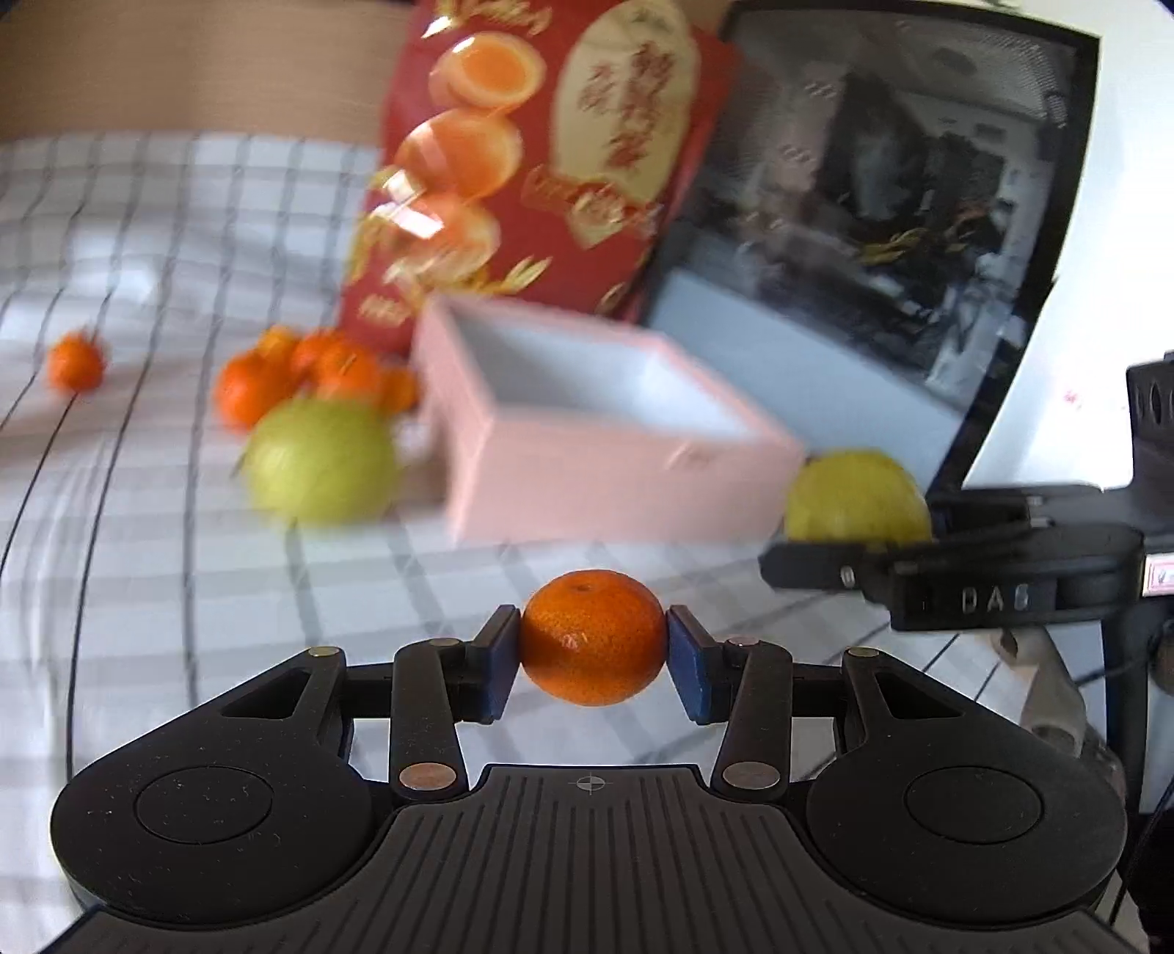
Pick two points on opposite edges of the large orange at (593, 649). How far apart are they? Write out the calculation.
Real size ~ 3.6 cm
Opposite edges: (593, 569), (593, 705)
Size in the image = 705 - 569 = 136 px
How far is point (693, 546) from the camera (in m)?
0.31
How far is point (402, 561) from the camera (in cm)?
22.3
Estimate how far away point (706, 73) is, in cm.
37.0
